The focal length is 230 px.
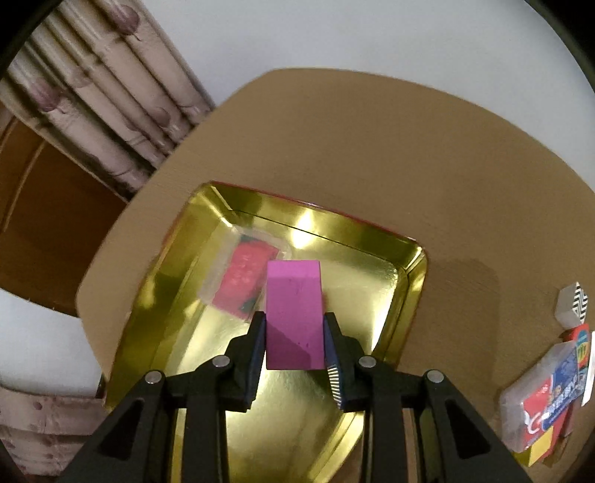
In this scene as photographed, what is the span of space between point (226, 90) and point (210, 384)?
79.2cm

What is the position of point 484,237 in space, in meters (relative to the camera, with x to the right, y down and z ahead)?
(0.173, -0.021, 0.156)

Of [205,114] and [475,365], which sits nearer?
[475,365]

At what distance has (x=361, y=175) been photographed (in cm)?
21.6

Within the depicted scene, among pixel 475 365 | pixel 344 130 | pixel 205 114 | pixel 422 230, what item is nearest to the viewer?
pixel 475 365

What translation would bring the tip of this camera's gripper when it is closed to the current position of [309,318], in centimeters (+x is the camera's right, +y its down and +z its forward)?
(0.6, -0.6, -1.2)

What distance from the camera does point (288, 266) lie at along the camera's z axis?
0.422 feet

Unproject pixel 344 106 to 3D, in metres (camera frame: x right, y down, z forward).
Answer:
(0.070, -0.219, 0.266)

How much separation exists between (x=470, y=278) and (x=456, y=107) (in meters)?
0.27

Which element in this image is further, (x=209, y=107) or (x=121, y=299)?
(x=209, y=107)

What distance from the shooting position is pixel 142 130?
472 millimetres

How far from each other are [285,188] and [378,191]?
0.313ft

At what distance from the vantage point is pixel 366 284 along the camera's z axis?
0.590 ft

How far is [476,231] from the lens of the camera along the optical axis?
161 mm

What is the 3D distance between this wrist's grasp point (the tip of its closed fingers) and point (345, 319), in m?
0.06

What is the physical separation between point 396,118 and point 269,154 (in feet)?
0.57

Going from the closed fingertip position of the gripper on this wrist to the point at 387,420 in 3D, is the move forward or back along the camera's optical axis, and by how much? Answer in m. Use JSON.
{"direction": "back", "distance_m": 0.078}

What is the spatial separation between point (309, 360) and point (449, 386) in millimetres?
70

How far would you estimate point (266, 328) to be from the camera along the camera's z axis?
11.6 centimetres

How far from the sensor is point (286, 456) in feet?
0.46

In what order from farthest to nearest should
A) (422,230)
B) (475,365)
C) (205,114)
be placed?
(205,114) → (422,230) → (475,365)

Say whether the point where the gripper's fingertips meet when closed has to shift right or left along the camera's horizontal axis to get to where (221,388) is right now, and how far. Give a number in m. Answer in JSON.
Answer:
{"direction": "left", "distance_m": 0.028}

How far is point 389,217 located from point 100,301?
380 millimetres

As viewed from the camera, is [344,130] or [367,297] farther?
[344,130]

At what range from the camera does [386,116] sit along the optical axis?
0.789ft

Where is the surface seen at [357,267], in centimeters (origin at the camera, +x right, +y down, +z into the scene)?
(5.1, 0.6, 18.7)

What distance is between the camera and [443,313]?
15.1 centimetres
